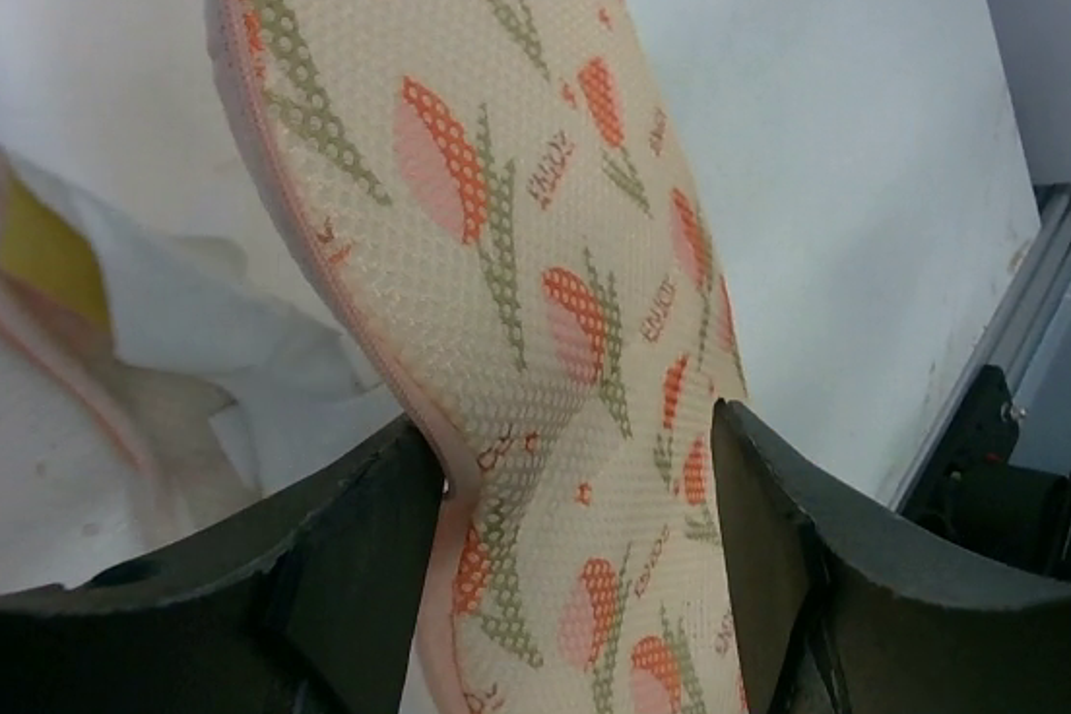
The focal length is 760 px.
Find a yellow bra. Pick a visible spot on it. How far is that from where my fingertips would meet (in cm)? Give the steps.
Where the fingertips would meet: pixel (589, 404), depth ≈ 14.8 cm
Yellow bra: pixel (47, 245), depth ≈ 16.9 cm
Forward = object depth - fingertip depth = 16.9 - 14.8 = 2.1 cm
Right of the fingertips ≈ -12.4 cm
Down from the fingertips ≈ -3.2 cm
Total distance = √(forward² + right² + down²) = √(2.1² + (-12.4)² + (-3.2)²) = 13.0 cm
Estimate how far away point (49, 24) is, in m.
0.171
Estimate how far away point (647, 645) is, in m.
0.222
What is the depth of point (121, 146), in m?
0.181
